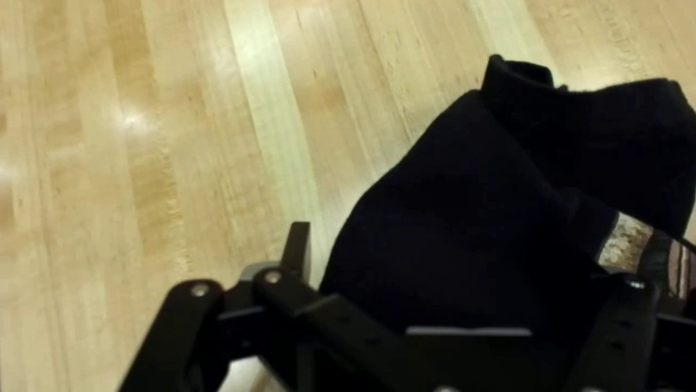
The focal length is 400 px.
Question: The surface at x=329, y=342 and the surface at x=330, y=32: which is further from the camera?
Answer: surface at x=330, y=32

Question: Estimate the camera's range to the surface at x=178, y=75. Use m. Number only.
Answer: 0.241

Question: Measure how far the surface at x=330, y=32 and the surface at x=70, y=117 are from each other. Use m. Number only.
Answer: 0.169

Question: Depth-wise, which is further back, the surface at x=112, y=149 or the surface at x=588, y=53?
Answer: surface at x=112, y=149

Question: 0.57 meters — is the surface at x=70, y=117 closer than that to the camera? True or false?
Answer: True

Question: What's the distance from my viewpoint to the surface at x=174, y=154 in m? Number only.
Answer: 0.231

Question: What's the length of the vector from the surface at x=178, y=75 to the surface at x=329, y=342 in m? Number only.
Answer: 0.213

